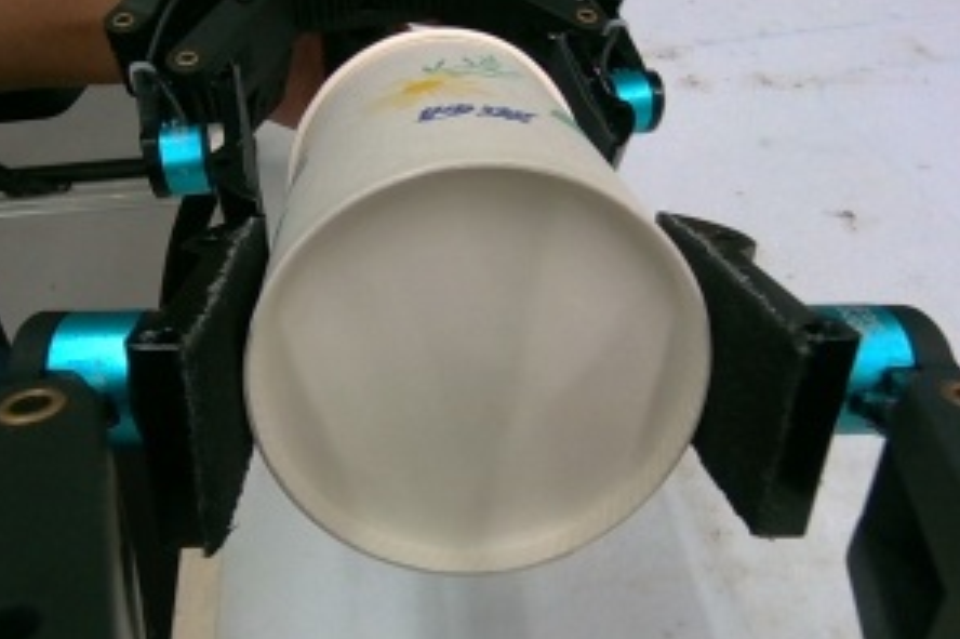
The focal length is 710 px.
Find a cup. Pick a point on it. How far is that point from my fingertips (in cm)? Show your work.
Where the fingertips would meet: pixel (461, 348), depth ≈ 11.2 cm
Cup: pixel (471, 293), depth ≈ 7.9 cm
Forward = object depth - fingertip depth = 7.9 - 11.2 = -3.3 cm
Right of the fingertips ≈ -0.1 cm
Down from the fingertips ≈ -0.8 cm
Distance = √(forward² + right² + down²) = √((-3.3)² + (-0.1)² + (-0.8)²) = 3.4 cm
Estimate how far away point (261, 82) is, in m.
0.172
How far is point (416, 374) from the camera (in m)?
0.082
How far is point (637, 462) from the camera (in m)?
0.088
